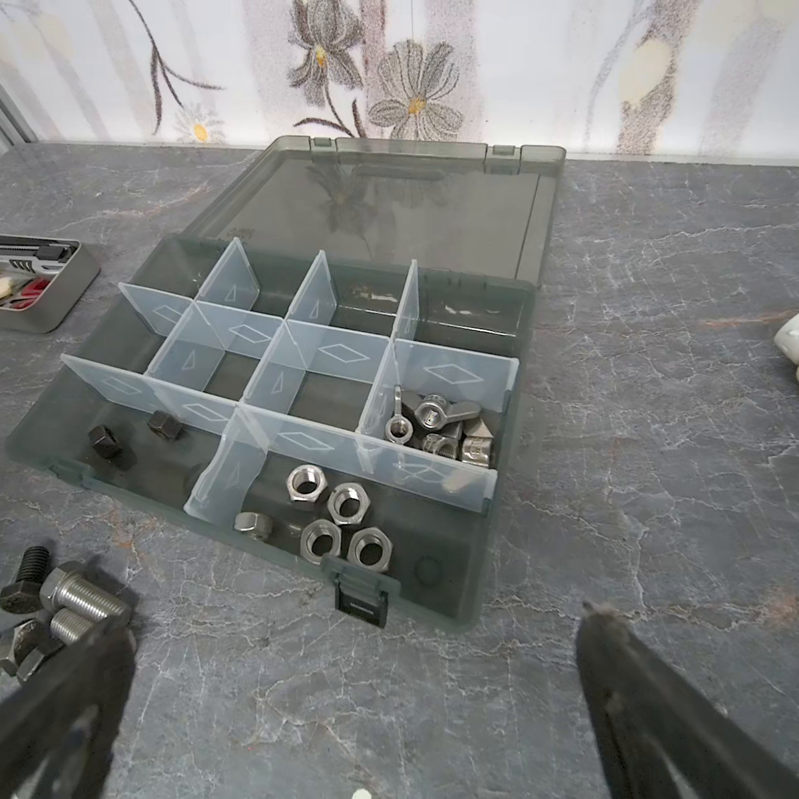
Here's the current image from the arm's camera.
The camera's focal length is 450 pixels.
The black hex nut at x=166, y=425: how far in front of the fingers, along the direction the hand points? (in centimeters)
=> 20.5 cm
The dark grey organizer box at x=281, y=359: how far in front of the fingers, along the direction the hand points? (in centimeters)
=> 21.2 cm
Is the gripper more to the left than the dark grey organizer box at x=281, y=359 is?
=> nope
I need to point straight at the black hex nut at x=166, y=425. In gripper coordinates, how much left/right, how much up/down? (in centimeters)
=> 12.7 cm left, 7.3 cm down
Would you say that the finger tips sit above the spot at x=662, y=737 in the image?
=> yep
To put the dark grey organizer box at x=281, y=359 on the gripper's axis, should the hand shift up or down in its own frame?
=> down
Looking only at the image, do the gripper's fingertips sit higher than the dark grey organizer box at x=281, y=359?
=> nope
